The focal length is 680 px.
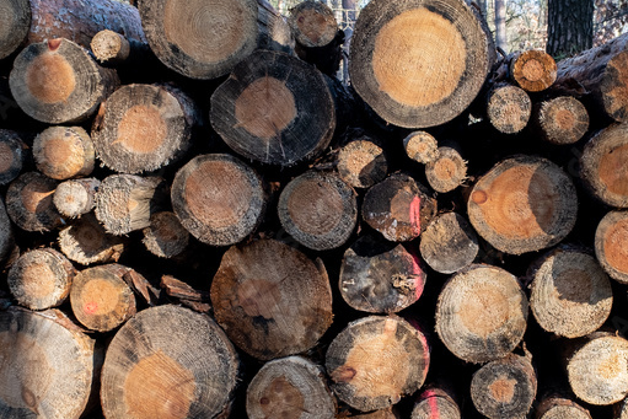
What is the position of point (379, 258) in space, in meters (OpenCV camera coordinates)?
(0.26, 0.20, 2.68)

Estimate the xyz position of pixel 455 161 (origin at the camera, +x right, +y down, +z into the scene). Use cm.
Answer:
(55, -18, 263)

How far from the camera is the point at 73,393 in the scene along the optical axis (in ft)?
9.47

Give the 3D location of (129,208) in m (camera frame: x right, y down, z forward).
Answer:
(-0.72, 0.00, 2.80)

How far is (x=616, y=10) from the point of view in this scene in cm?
835

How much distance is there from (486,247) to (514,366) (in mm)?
491

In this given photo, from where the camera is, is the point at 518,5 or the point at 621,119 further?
the point at 518,5

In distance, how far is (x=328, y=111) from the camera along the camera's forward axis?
2.69 metres

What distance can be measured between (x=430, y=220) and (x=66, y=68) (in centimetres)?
157

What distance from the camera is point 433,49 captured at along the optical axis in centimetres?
267

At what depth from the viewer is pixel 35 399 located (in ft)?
9.49

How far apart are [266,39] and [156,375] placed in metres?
1.43

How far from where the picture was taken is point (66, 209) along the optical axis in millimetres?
2791

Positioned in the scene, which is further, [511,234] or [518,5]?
[518,5]

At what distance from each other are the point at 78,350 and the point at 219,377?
0.60m

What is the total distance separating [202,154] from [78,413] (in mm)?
1191

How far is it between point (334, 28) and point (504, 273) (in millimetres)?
1212

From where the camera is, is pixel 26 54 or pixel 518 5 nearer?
pixel 26 54

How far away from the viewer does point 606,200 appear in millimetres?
2493

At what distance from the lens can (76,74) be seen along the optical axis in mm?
2897

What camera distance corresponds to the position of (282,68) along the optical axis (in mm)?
2725
